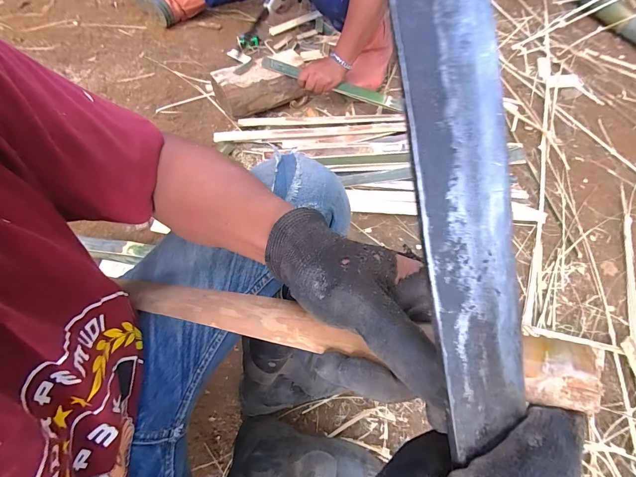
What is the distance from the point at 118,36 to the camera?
1.141 meters

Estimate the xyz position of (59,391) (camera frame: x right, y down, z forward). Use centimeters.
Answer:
(-18.0, 10.6, 22.5)

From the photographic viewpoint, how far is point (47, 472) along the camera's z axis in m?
0.201

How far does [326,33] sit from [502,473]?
1443 mm

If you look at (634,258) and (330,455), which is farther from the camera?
(634,258)

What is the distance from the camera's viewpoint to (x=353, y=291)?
0.167 meters

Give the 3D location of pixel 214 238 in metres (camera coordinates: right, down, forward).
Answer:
(-0.091, 0.000, 0.284)

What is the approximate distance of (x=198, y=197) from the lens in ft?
0.909

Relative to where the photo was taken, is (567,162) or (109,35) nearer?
(567,162)

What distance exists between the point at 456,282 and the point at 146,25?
1496 millimetres

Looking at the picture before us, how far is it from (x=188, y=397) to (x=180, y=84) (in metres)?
1.016

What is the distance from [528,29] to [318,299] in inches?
62.89

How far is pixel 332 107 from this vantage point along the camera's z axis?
1028 millimetres

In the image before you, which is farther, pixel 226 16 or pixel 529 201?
pixel 226 16

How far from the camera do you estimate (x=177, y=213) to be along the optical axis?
29.3cm

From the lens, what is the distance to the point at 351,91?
0.934 metres

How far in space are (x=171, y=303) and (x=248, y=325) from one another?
107 mm

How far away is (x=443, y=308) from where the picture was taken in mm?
122

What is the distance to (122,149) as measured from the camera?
0.261 meters

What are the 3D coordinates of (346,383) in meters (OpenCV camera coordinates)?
(0.015, 0.076, 0.169)

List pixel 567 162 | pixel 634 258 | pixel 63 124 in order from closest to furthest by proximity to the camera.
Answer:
pixel 63 124 → pixel 634 258 → pixel 567 162

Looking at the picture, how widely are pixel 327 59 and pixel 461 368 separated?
981 mm

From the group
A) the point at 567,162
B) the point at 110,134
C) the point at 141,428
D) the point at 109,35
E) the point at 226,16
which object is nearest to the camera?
the point at 110,134
